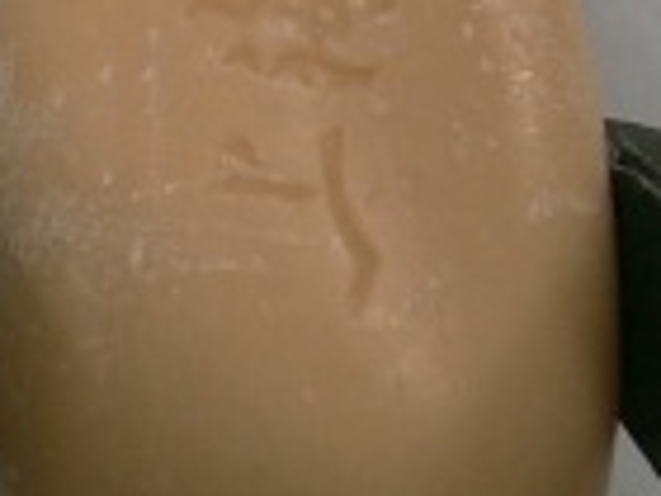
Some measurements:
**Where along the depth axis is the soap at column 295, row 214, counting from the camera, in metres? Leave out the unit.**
0.078

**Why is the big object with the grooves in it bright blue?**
The big grooved object isn't blue; it's a tan, orangey-brown colour.

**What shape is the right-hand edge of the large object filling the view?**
Gently curved outward

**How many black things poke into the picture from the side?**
Just one

